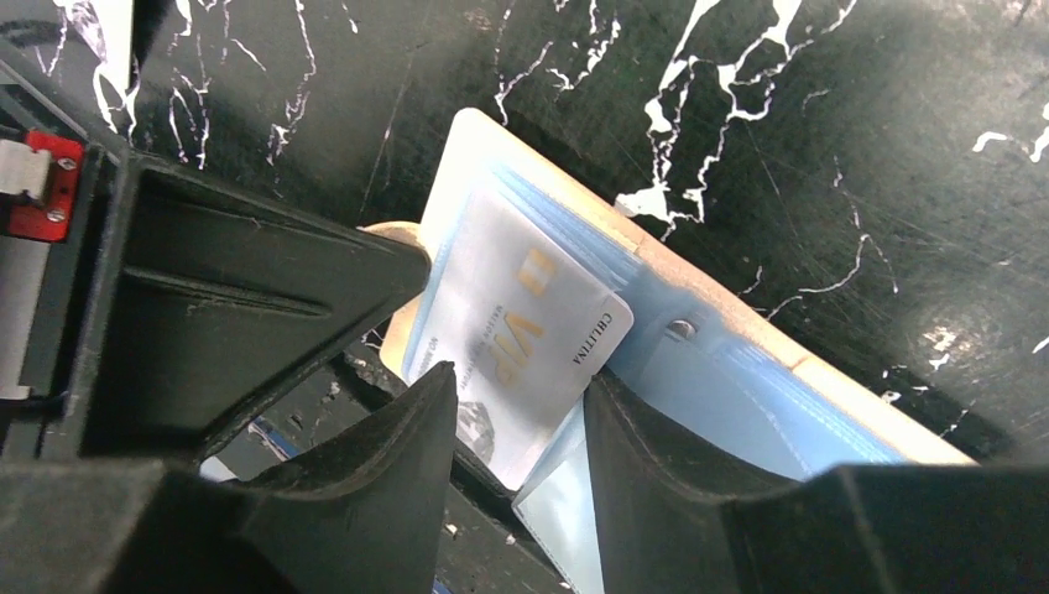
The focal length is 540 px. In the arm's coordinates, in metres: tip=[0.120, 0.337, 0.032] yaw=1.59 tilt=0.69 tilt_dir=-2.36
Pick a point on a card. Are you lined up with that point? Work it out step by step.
Card: pixel (531, 309)
Spot straight below the gripper: (523, 366)
Offset right in the picture ≈ 0.002 m
Offset up in the picture ≈ 0.017 m
Picture right, in the arm's axes = (cos(yaw), sin(yaw)) = (cos(1.59), sin(1.59)) = (-0.019, 1.000)
Picture up, in the arm's axes = (-sin(yaw), cos(yaw)) = (-1.000, -0.019)
Move = offset right * picture right + offset up * picture up = 0.002 * (-0.019, 1.000) + 0.017 * (-1.000, -0.019) = (-0.017, 0.002) m
Goal = tip + move = (0.120, 0.337) + (-0.017, 0.002) = (0.103, 0.339) m
Length of the move = sqrt((-0.017)^2 + 0.002^2) = 0.017 m
Lined up (within 0.02 m)? 0.017 < 0.02, so yes
